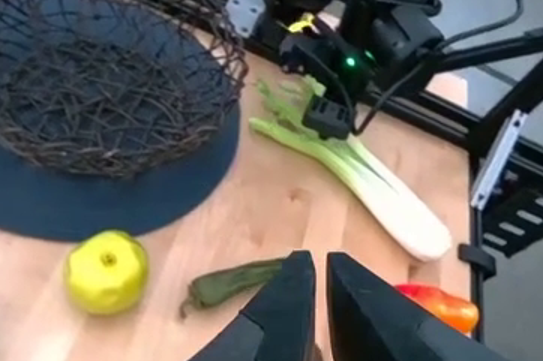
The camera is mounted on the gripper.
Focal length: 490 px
Turn this picture upside down. Is the white-green leek then on the right or left of the yellow lemon? -> left
Nudge the white-green leek a little rightward in the picture: are the yellow lemon and the white-green leek then further apart or closer together? -> further apart
Going from the bottom of the image toward the top, which do you get to later: the white-green leek or the yellow lemon? -> the white-green leek
Would a line sliding down from the top of the photo reach the yellow lemon before the white-green leek? -> no
If the camera's near clipping plane were pushed steadily outward, which of the yellow lemon or the white-green leek would get clipped first? -> the yellow lemon
